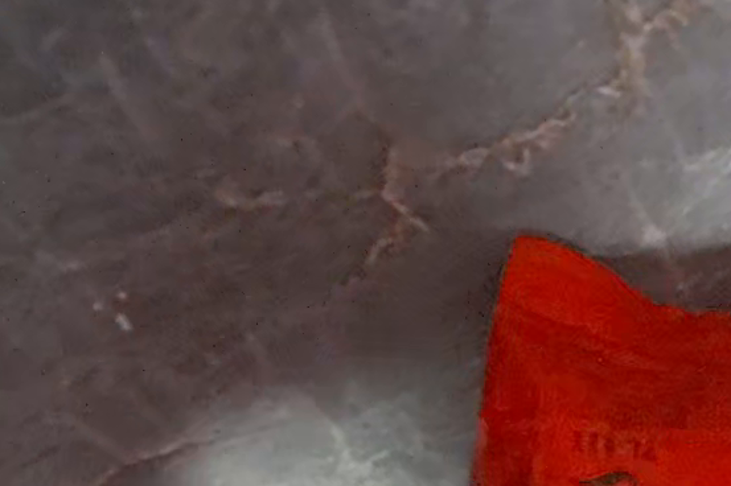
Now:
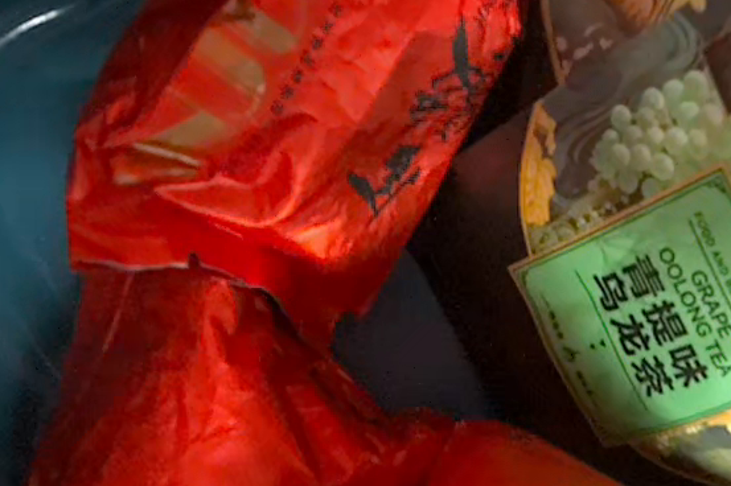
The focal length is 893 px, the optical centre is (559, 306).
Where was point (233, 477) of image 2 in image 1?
out of view
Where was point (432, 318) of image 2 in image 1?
out of view
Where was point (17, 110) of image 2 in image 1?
out of view
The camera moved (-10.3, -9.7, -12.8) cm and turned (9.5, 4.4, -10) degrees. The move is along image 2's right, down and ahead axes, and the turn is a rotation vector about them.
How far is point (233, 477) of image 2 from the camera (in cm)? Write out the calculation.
Same point in image 1: out of view, so can't triangulate
Depth by eye ≈ 13.7 cm
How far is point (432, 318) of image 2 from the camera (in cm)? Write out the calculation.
Same point in image 1: out of view, so can't triangulate
Depth by eye ≈ 18.2 cm
